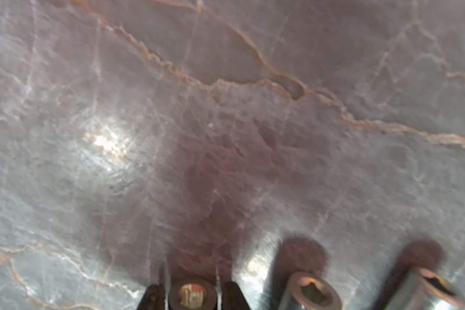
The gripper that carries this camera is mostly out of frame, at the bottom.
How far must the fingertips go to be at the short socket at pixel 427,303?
Estimated at 7.3 cm.
